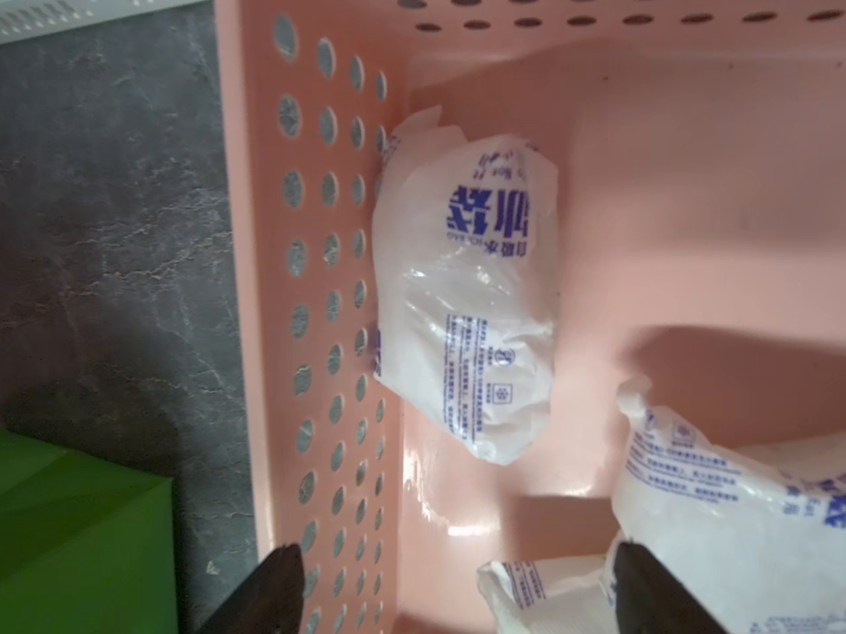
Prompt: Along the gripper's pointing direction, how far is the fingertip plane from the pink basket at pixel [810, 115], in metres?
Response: 0.083

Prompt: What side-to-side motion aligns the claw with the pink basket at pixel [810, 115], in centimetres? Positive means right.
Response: 10.6

